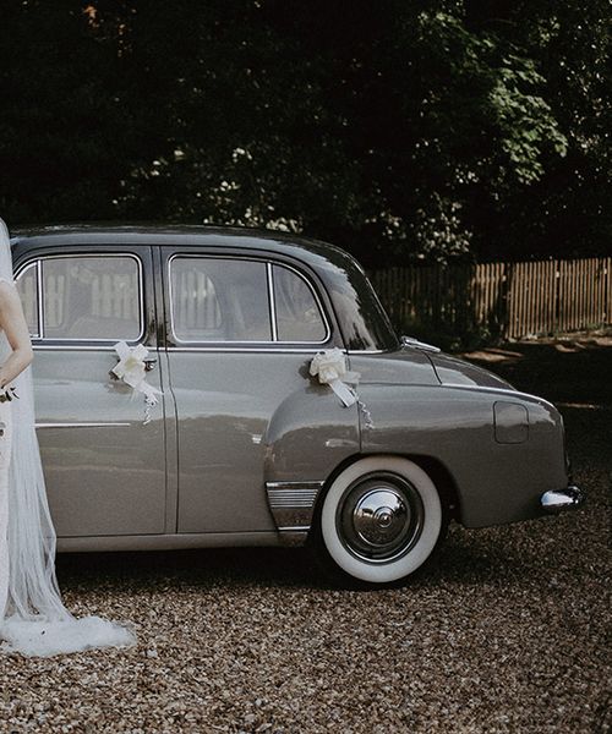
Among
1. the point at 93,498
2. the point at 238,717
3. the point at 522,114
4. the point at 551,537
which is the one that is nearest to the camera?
the point at 238,717

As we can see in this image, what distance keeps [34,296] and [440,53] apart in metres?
13.1

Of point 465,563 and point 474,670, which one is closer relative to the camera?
point 474,670

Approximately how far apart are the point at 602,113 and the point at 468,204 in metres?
3.02

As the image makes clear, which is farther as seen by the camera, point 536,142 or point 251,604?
point 536,142

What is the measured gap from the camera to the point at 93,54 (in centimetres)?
1658

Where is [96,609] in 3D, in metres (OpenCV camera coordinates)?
(-0.94, 1.09, 5.86)

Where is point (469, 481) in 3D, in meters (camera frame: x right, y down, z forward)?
(0.78, 0.55, 6.27)

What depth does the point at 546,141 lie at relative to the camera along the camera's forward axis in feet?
67.7

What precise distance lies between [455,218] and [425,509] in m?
17.5

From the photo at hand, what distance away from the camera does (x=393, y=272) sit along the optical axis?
2020 centimetres

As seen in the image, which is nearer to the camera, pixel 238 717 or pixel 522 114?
pixel 238 717

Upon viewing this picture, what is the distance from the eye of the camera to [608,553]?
7145mm

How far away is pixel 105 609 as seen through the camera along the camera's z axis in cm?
587

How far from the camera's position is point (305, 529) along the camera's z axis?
615 centimetres

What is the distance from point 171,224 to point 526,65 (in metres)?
14.0

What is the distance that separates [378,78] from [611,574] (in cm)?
1461

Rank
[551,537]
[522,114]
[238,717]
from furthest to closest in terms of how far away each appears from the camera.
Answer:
1. [522,114]
2. [551,537]
3. [238,717]

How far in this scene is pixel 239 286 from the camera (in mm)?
6254

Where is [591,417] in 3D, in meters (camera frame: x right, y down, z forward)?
(2.75, 0.49, 12.58)

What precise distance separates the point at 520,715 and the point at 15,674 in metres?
1.89

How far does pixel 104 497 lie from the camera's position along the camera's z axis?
5.88 metres

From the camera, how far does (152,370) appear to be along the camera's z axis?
6004 millimetres
